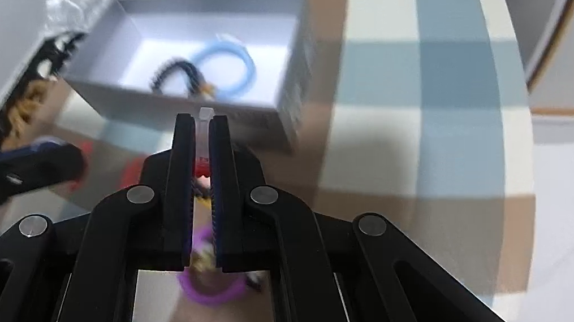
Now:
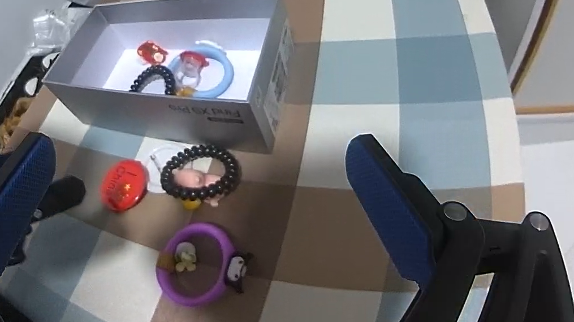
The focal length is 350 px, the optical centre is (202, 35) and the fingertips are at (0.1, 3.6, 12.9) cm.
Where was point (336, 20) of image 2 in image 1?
[359, 19]
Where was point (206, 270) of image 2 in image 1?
[225, 269]
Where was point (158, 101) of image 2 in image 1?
[182, 102]
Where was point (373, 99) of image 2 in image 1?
[395, 102]
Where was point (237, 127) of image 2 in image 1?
[262, 130]
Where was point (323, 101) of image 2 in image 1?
[346, 102]
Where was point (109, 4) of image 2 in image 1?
out of view
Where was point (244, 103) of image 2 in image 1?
[271, 108]
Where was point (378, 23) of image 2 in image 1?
[401, 24]
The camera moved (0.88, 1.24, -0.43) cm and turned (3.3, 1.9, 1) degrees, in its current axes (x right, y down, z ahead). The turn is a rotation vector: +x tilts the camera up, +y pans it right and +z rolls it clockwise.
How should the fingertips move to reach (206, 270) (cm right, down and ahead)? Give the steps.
Same point in image 1: (225, 269)
Lens distortion: too large to triangulate
Depth by eye: about 17.7 cm
Right of the camera: about 0.2 cm
Down from the camera: about 14.2 cm
Offset = (right, down, depth) - fingertips = (0.2, 14.2, 17.7) - (0.1, 3.6, 12.9) = (0.1, 10.6, 4.8) cm
Between the fingers? no
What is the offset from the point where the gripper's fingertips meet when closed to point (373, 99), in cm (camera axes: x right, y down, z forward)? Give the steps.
Same point in image 1: (395, 102)
Lens distortion: too large to triangulate
Depth by eye: about 22.1 cm
Right of the camera: about 12.0 cm
Down from the camera: about 4.5 cm
Offset = (right, down, depth) - fingertips = (12.0, 4.5, 22.1) - (0.1, 3.6, 12.9) = (11.9, 0.9, 9.2) cm
Between the fingers? no
